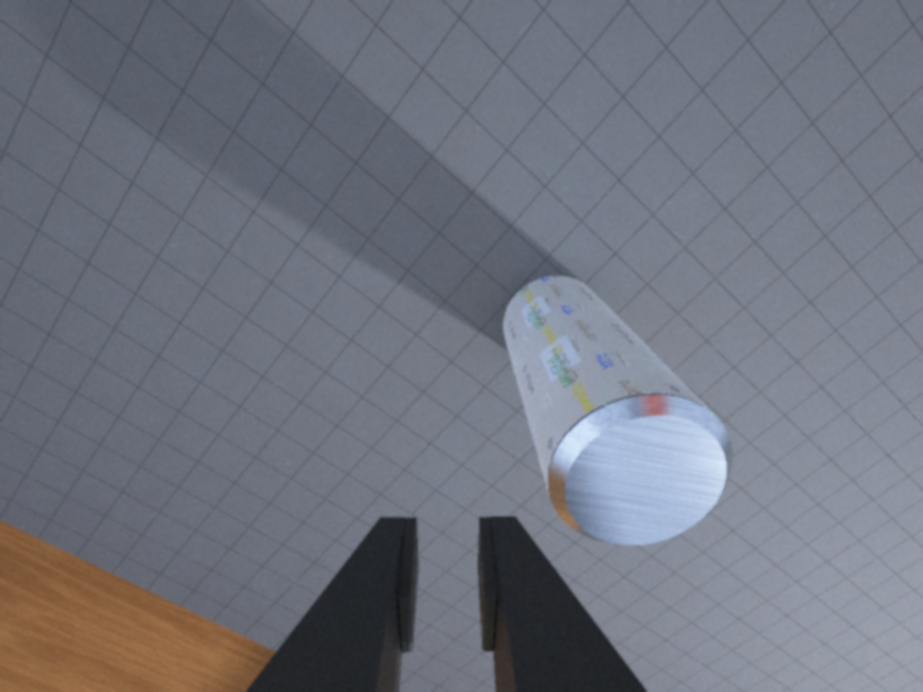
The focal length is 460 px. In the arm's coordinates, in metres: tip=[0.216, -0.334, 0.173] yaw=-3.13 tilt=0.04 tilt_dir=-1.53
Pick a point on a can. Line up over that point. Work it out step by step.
Can: at (610, 420)
Going straight down, the gripper lands at: (450, 297)
Error right in the image: about 0.043 m
Error up in the image: about 0.008 m (measured in the arm's xy plane; from this camera angle, the point appears below the landing spot)
Image right, in the arm's axes = (cos(yaw), sin(yaw)) = (cos(-3.13), sin(-3.13)) = (-1.000, -0.012)
Image up, in the arm's axes = (-sin(yaw), cos(yaw)) = (0.012, -1.000)
Move = error right * image right + error up * image up = 0.043 * (-1.000, -0.012) + 0.008 * (0.012, -1.000) = (-0.043, -0.009) m
Target = tip + move = (0.216, -0.334) + (-0.043, -0.009) = (0.173, -0.343) m
Distance to move = sqrt((-0.043)^2 + (-0.009)^2) = 0.044 m
Already lined up (within 0.02 m)? 0.044 >= 0.02, so no
